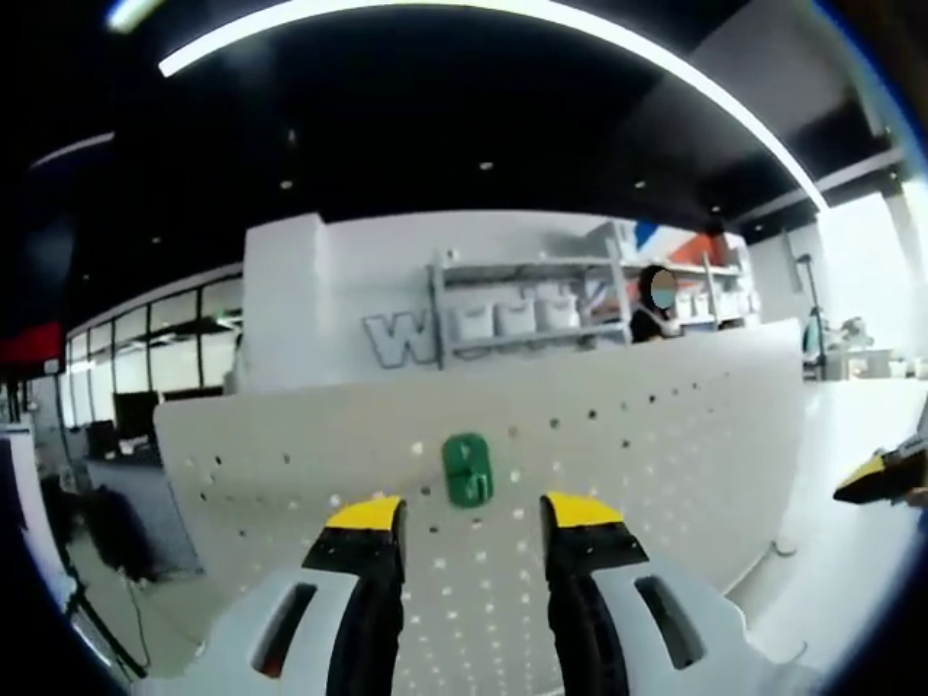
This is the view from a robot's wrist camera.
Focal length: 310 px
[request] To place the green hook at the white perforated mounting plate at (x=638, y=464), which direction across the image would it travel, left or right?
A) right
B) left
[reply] A)
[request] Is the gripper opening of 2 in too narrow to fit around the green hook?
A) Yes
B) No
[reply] B)
